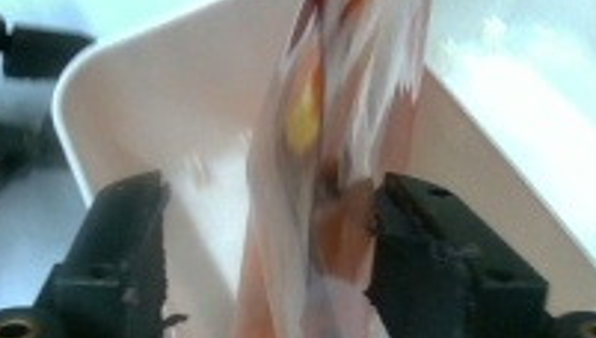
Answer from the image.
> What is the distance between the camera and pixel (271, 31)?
Roughly 237 millimetres
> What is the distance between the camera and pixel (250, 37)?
Roughly 233 millimetres
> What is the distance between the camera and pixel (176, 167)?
Roughly 268 millimetres
